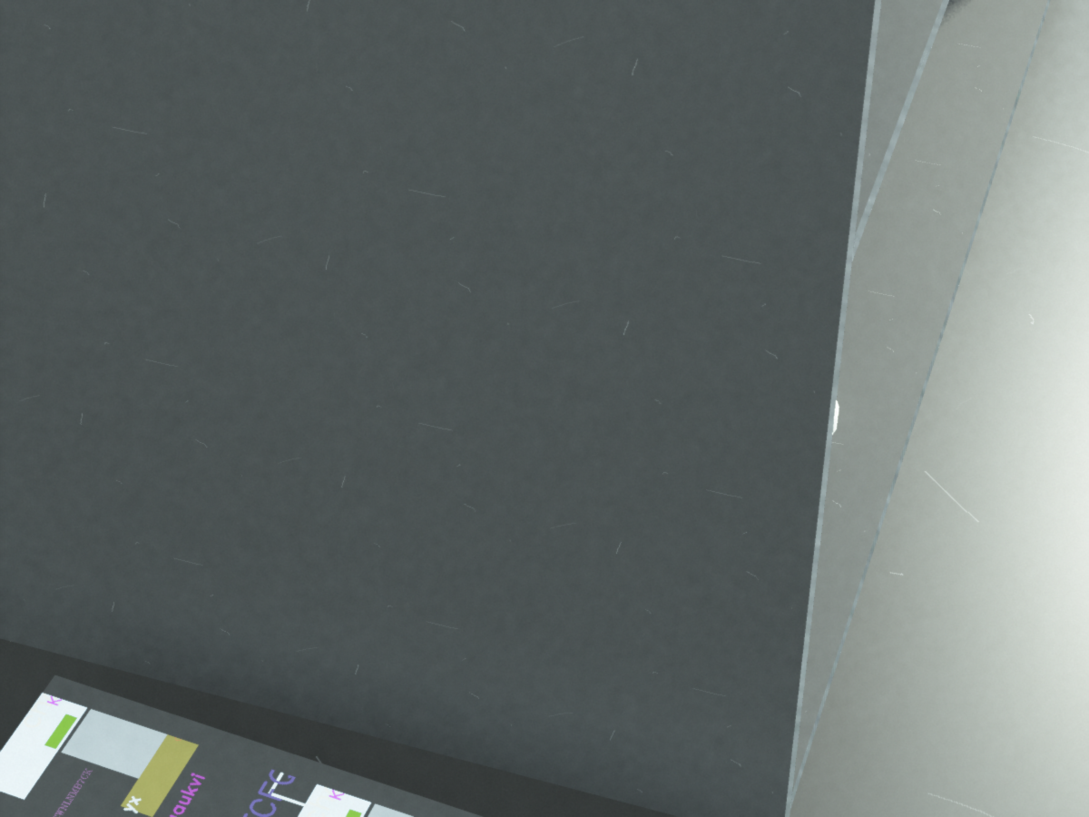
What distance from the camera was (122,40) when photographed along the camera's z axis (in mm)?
486

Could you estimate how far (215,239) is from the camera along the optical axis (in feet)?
1.685

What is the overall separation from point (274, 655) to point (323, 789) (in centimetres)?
4.7

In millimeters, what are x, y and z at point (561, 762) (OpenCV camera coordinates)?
(4, 81, 592)

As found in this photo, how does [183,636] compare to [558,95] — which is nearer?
[558,95]

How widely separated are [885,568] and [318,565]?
0.512 feet

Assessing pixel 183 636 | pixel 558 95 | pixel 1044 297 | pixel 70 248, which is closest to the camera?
pixel 558 95

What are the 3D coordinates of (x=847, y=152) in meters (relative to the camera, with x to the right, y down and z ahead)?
(0.053, -0.045, 0.450)

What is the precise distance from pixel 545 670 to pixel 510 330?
0.327ft

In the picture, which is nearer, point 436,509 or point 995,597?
point 436,509

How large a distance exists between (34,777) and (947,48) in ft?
1.258

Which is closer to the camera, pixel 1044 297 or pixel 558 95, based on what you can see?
pixel 558 95

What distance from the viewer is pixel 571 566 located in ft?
1.790

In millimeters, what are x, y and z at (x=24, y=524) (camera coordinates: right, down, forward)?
(-120, 27, 596)

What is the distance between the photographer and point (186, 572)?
0.589 metres

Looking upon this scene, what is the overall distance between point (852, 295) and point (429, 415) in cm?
21.7

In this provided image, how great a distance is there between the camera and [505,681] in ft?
1.898

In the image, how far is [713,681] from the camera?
55.6cm

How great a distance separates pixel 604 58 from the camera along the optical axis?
45.3 cm

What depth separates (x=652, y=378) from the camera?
501 millimetres

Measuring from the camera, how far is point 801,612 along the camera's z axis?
1.746 feet

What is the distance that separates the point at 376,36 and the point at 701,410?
9.8 cm

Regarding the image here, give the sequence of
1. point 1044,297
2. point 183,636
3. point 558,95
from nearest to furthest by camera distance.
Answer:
point 558,95 < point 183,636 < point 1044,297
